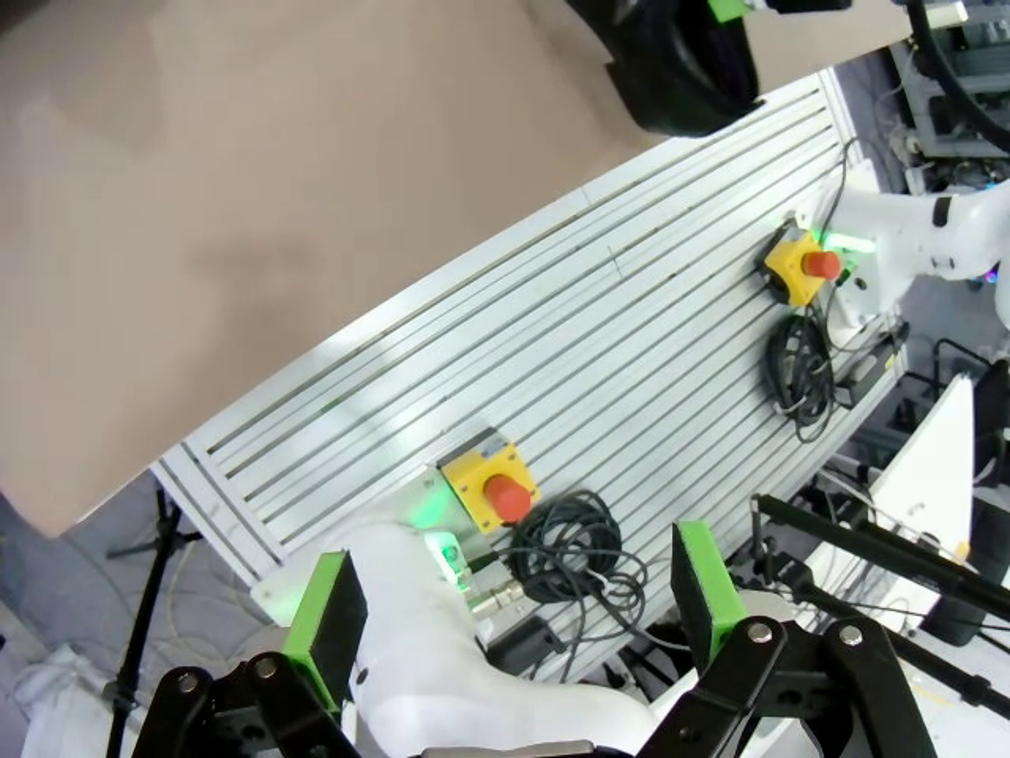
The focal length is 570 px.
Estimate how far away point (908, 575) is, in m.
0.440
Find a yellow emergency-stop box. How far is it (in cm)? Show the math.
Pixel: (485, 458)
Edges: (459, 499), (521, 458)
Apparent span = sqrt((521 - 459)**2 + (499 - 458)**2) = 74 px
Actual span ~ 7.4 cm
Depth = focal length * actual span / apparent span = 570 * 7.4 / 74 = 57.0 cm
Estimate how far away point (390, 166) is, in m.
0.380
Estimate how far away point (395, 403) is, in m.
0.567
